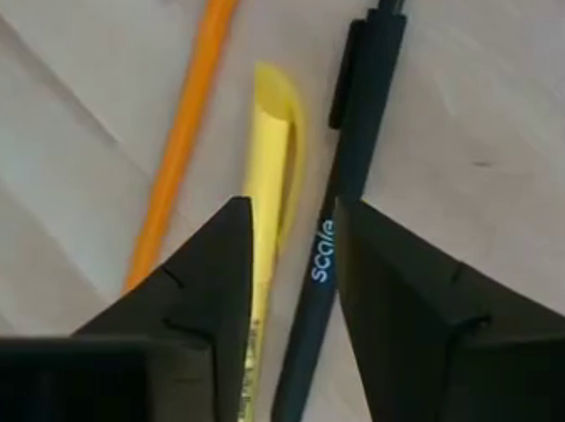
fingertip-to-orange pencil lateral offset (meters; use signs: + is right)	-0.036
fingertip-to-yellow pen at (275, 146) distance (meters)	0.041
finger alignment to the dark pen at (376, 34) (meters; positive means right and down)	[+0.020, -0.031]
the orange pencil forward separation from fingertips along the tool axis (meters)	0.054
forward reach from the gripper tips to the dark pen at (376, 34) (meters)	0.040
